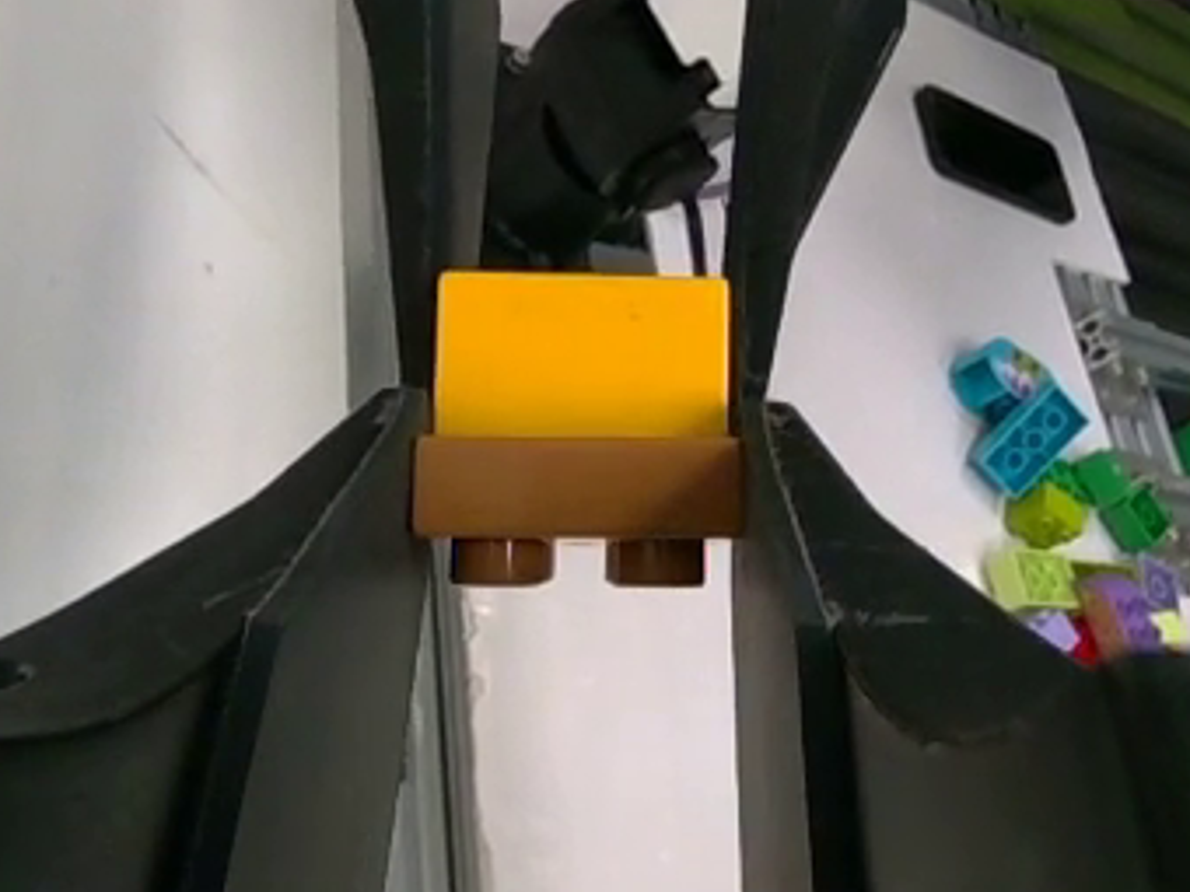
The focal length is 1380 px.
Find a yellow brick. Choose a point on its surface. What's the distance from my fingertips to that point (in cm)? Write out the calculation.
Where the fingertips would meet: at (563, 432), depth: about 14.9 cm
Yellow brick: at (554, 355), depth: about 15.1 cm
Forward = object depth - fingertip depth = 15.1 - 14.9 = 0.2 cm
Right of the fingertips: about -0.1 cm
Down from the fingertips: about -0.8 cm
Total distance = sqrt(forward^2 + right^2 + down^2) = sqrt(0.2^2 + (-0.1)^2 + (-0.8)^2) = 0.8 cm
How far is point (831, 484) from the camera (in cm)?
11.6
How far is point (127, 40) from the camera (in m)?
0.578
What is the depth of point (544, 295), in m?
0.153
